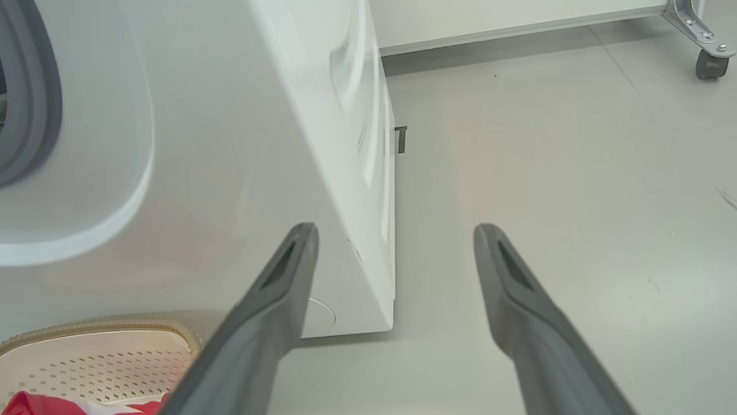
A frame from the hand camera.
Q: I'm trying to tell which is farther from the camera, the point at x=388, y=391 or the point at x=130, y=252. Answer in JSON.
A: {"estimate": "point at x=388, y=391"}
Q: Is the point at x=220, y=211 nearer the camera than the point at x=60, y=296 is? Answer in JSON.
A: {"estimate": true}
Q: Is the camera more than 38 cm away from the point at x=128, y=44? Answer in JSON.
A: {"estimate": false}
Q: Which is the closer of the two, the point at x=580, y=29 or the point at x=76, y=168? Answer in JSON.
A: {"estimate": "point at x=76, y=168"}
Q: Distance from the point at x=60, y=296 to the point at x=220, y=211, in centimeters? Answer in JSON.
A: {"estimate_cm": 22.3}
